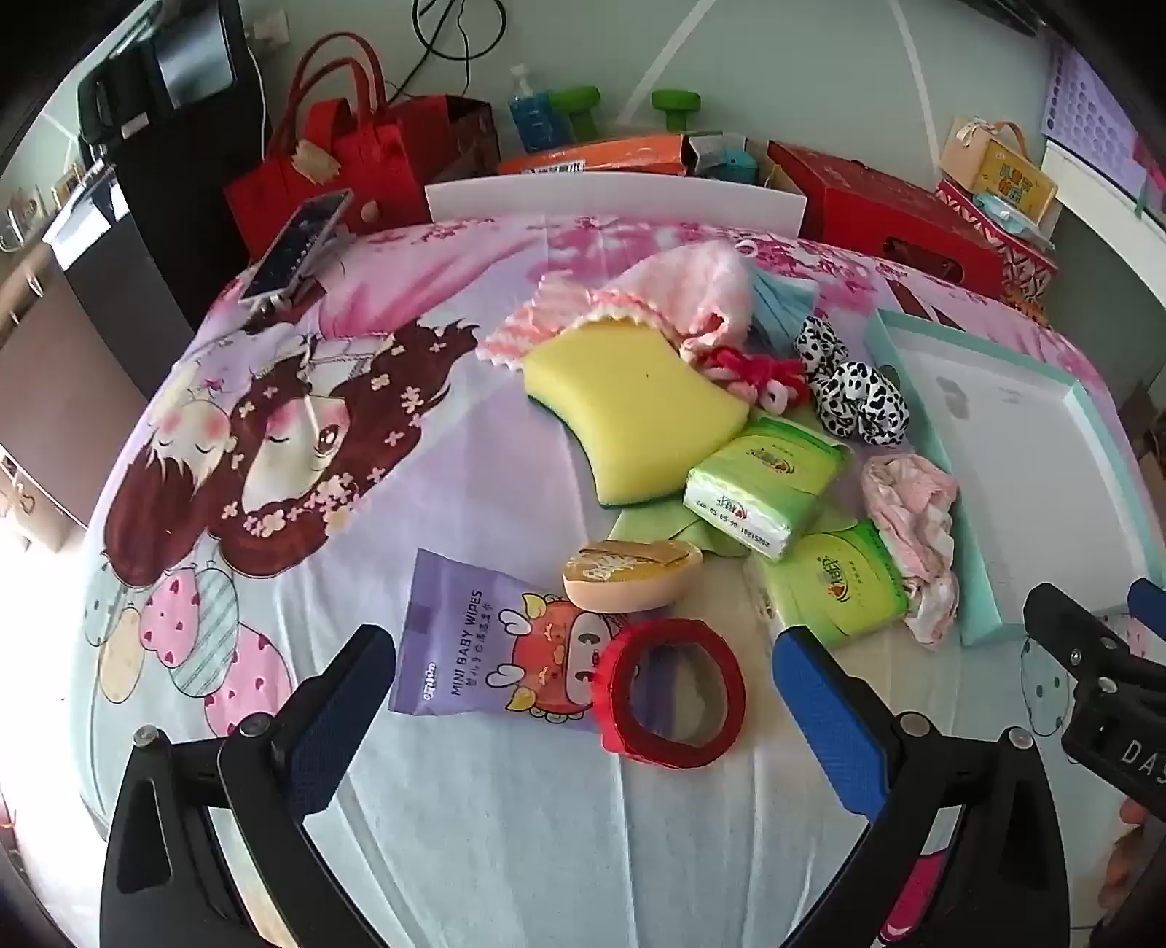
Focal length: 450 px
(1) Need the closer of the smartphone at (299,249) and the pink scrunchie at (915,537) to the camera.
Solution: The pink scrunchie is closer.
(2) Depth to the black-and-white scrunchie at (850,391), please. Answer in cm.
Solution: 18.9 centimetres, roughly.
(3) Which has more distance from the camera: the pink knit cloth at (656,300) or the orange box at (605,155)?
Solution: The orange box is further.
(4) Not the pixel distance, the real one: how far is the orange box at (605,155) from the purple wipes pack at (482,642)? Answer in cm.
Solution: Around 46.3 centimetres.
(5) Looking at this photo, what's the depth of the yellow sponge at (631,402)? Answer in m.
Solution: It's about 0.188 metres away.
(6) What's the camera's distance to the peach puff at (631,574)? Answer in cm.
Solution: Maybe 14.0 centimetres.
